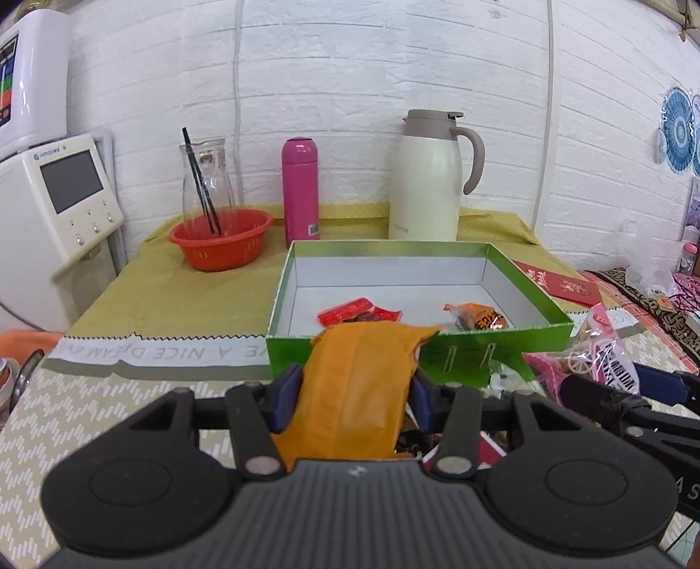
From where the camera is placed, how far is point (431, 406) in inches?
4.00

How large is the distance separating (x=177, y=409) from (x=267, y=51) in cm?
63.9

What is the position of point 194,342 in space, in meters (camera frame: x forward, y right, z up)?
(0.336, -0.190, -0.059)

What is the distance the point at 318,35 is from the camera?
47.2 centimetres

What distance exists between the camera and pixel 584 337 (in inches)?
6.37

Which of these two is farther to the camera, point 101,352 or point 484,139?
point 484,139

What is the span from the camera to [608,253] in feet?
2.611

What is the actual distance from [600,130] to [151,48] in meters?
1.076

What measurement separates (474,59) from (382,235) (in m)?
0.434

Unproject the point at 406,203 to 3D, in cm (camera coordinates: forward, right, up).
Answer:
(55.9, 8.1, 15.4)

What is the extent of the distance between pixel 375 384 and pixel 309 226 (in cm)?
48.1

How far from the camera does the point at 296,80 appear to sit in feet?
1.686

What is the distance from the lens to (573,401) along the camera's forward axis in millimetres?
131

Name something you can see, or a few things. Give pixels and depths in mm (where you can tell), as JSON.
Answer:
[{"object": "cream thermos jug", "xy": [431, 180], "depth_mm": 525}, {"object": "pink bottle", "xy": [301, 188], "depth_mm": 534}, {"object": "orange snack packet", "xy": [359, 385], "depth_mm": 119}, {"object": "green box", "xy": [420, 346]}, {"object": "pink bag", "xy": [600, 355], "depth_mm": 140}, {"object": "orange-wrapped snack", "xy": [479, 317], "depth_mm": 321}]

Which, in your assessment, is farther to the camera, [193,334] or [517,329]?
[193,334]

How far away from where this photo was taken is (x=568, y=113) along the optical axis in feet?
1.921

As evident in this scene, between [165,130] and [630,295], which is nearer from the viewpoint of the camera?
[165,130]

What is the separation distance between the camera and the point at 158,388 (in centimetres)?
26.8
